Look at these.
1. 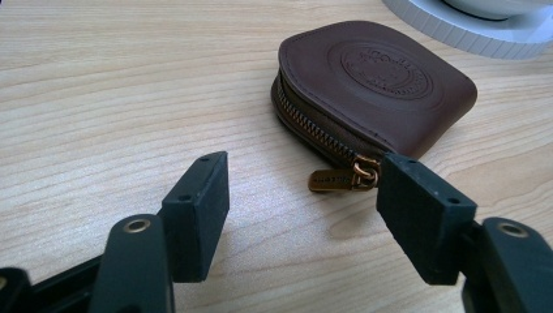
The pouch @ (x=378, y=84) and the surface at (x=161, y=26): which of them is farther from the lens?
Ranking the pouch @ (x=378, y=84) and the surface at (x=161, y=26) by depth, the farther comes out as the surface at (x=161, y=26).

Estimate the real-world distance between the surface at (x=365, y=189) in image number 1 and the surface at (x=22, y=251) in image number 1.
As the crow flies, the surface at (x=365, y=189) in image number 1 to the surface at (x=22, y=251) in image number 1 is 4.9 inches.

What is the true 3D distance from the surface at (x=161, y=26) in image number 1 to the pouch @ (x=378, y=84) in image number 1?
Taking depth into account, the surface at (x=161, y=26) in image number 1 and the pouch @ (x=378, y=84) in image number 1 are 5.7 inches apart.

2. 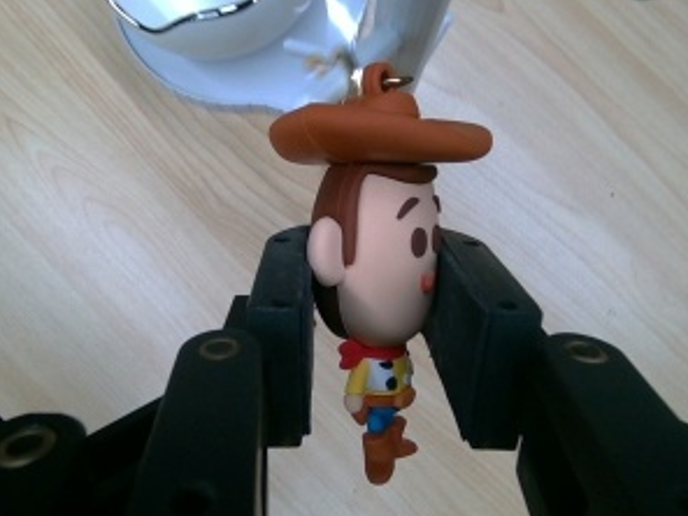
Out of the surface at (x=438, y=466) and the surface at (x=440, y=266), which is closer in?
Checking the surface at (x=438, y=466) against the surface at (x=440, y=266), the one with less depth is the surface at (x=440, y=266).

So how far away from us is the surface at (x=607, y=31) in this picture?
The camera depth at the surface at (x=607, y=31) is 13.4 inches.

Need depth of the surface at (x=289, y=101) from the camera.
The range from the camera to the surface at (x=289, y=101) is 12.6 inches.

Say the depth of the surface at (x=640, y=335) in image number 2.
As far as I can tell, the surface at (x=640, y=335) in image number 2 is 13.2 inches from the camera.

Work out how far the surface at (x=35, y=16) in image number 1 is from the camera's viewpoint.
The distance from the camera to the surface at (x=35, y=16) in image number 1 is 6.9 inches.

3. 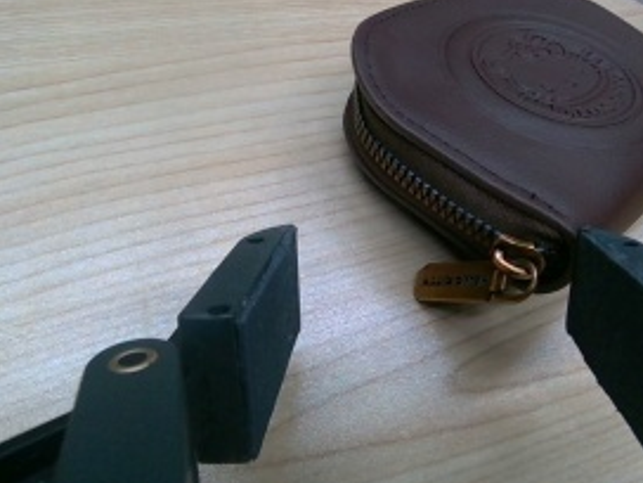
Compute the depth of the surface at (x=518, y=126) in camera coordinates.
The surface at (x=518, y=126) lies at roughly 4.8 inches from the camera.

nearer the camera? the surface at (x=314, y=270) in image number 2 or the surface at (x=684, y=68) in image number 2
Comparing how far the surface at (x=314, y=270) in image number 2 and the surface at (x=684, y=68) in image number 2 are from the camera, the nearer is the surface at (x=314, y=270) in image number 2.

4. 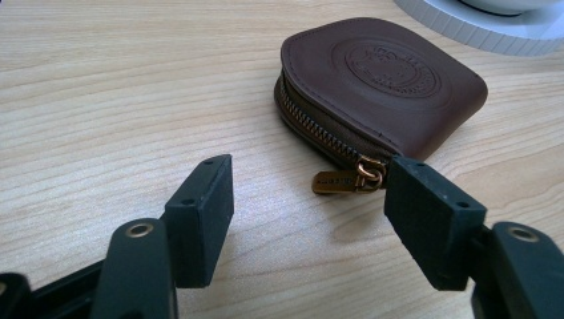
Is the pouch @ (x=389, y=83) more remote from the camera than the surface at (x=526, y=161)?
No

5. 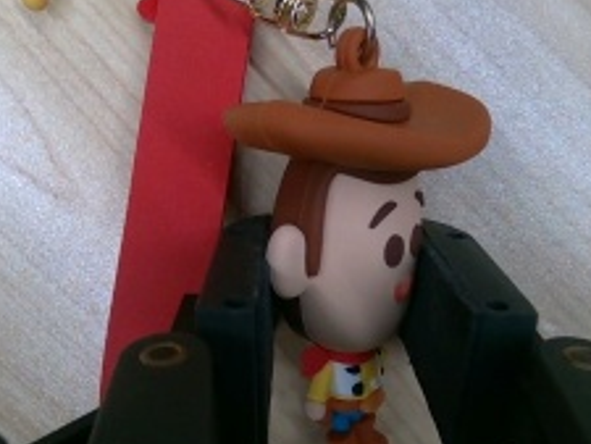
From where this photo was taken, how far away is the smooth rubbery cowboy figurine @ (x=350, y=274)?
In camera coordinates, the smooth rubbery cowboy figurine @ (x=350, y=274) has a depth of 3.3 inches.

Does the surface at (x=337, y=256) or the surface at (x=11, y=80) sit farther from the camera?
In this photo, of the surface at (x=337, y=256) and the surface at (x=11, y=80), the more distant one is the surface at (x=11, y=80).

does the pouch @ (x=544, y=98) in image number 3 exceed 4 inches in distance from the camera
Yes

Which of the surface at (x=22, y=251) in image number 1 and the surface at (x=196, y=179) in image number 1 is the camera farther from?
Out of the surface at (x=22, y=251) in image number 1 and the surface at (x=196, y=179) in image number 1, the one further from the camera is the surface at (x=22, y=251) in image number 1.

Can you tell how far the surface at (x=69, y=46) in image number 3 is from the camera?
The distance from the camera to the surface at (x=69, y=46) in image number 3 is 6.9 inches.

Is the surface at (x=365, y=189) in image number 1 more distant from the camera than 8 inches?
No

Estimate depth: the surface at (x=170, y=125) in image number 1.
As far as I can tell, the surface at (x=170, y=125) in image number 1 is 5.6 inches from the camera.

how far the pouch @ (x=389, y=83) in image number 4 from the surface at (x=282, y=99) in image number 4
The distance of the pouch @ (x=389, y=83) in image number 4 from the surface at (x=282, y=99) in image number 4 is about 2.0 inches.

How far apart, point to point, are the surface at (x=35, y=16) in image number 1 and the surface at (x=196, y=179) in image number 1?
The real-world distance between the surface at (x=35, y=16) in image number 1 and the surface at (x=196, y=179) in image number 1 is approximately 7.3 inches.

